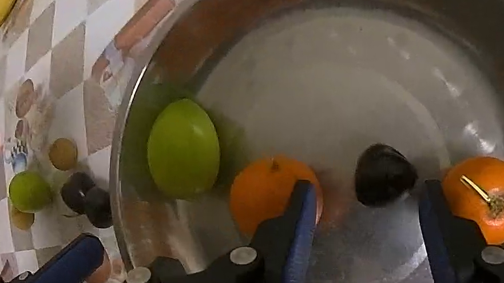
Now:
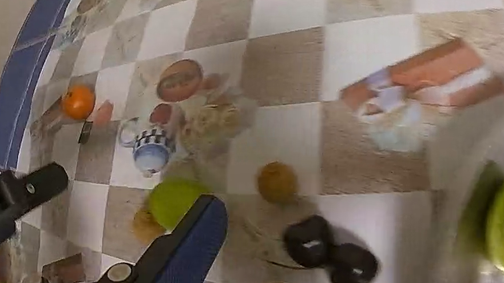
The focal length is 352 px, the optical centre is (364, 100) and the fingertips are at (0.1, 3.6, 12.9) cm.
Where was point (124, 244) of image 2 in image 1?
[20, 238]
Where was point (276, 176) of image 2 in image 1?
[55, 150]
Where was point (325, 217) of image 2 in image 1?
[89, 172]
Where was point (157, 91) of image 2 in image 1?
[16, 112]
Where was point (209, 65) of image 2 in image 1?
[36, 79]
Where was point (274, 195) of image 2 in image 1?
[59, 164]
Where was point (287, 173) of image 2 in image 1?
[66, 145]
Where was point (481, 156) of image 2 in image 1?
[130, 92]
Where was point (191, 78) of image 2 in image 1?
[29, 93]
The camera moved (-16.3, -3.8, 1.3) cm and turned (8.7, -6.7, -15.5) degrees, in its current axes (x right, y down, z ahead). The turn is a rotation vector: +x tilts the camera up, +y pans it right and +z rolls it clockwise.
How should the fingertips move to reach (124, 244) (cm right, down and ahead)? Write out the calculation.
In image 1: (20, 238)
Lens distortion: too large to triangulate
Estimated depth ≈ 21.7 cm
Right of the camera ≈ -19.3 cm
Down from the camera ≈ 11.6 cm
From the fingertips = (right, down, depth) - fingertips = (-19.3, 11.6, 21.7) - (0.1, 3.6, 12.9) = (-19.4, 8.0, 8.8) cm
Between the fingers? no
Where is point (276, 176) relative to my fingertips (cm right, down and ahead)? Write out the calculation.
In image 1: (55, 150)
Lens distortion: too large to triangulate
Estimated depth ≈ 19.5 cm
Right of the camera ≈ -5.1 cm
Down from the camera ≈ 4.4 cm
From the fingertips = (right, down, depth) - fingertips = (-5.1, 4.4, 19.5) - (0.1, 3.6, 12.9) = (-5.2, 0.8, 6.6) cm
Between the fingers? no
